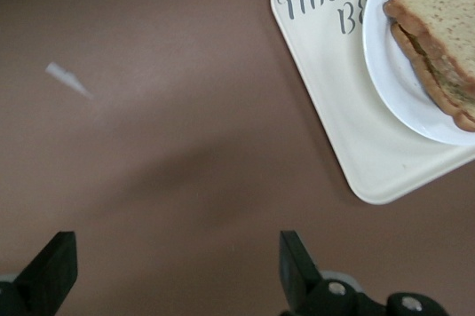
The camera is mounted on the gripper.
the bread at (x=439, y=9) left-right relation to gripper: Right
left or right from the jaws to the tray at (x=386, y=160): Right
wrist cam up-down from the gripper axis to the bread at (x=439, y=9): Up by 139 mm
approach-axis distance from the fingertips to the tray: 201 mm
